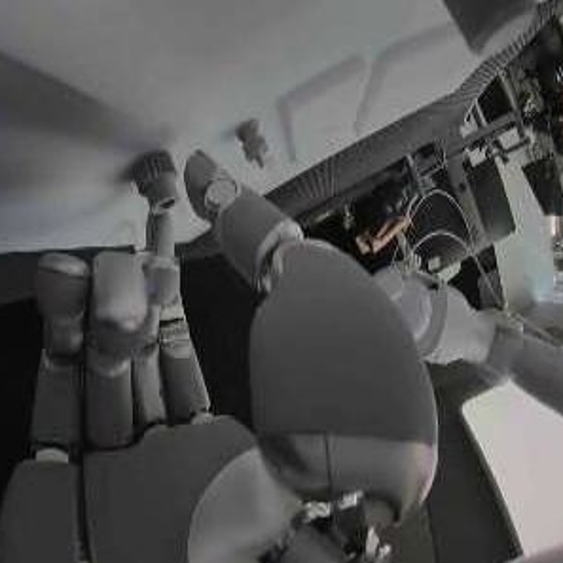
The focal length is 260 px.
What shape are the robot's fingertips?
They are rounded.
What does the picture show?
A grey robotic hand reaches toward a pale surface holding small grey parts, with cables and equipment in the background.
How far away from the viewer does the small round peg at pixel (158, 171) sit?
Approximately 109 millimetres
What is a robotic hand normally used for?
It is normally used for grasping and handling objects.
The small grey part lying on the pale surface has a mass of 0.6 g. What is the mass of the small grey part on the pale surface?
Its mass is 0.6 g.
